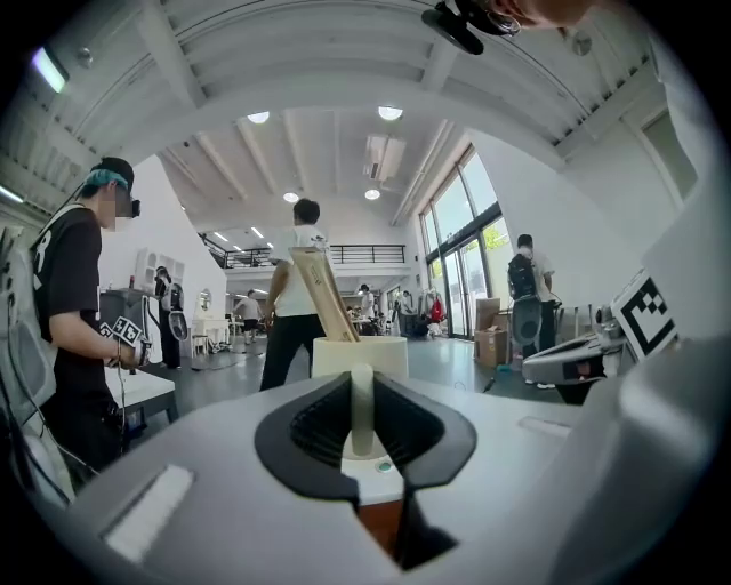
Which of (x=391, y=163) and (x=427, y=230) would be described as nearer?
(x=391, y=163)

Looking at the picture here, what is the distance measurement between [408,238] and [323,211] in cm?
389.6

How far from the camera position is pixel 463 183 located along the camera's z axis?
366.8cm

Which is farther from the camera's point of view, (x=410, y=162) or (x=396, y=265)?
(x=396, y=265)

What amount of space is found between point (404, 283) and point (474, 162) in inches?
206.55

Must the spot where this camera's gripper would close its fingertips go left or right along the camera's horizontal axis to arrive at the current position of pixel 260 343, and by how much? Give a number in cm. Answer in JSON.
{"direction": "left", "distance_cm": 322.7}

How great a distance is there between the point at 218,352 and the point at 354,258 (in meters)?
5.721

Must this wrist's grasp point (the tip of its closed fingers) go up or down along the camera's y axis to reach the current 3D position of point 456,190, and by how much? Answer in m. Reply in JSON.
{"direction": "up", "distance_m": 2.840}

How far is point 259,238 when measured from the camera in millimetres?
8187

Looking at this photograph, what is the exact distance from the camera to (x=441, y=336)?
190.73 inches

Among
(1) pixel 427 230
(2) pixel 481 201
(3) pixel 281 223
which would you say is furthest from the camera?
(3) pixel 281 223

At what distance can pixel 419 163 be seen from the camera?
444.8 centimetres

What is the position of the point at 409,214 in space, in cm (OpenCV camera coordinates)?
(194.4, -308.7, 661.5)

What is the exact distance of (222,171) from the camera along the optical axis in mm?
4593

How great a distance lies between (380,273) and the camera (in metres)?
6.985

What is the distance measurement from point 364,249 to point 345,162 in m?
3.514

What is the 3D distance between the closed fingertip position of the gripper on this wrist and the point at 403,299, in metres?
6.597

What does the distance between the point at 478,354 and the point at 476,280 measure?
2.009 meters

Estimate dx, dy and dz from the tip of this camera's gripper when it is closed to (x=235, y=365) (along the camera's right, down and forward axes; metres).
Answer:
(-2.210, 1.274, 2.356)

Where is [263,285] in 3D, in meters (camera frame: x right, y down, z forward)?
(-4.493, -0.186, 7.205)

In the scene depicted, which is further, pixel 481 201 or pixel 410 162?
pixel 410 162

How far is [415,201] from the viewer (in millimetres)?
5844

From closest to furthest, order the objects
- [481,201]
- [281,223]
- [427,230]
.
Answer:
1. [481,201]
2. [427,230]
3. [281,223]

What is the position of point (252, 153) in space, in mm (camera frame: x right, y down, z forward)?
(-3807, -4739, 4472)

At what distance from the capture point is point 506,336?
75.99 inches

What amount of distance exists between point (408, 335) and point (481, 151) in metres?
5.703

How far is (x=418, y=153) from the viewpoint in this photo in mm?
4661
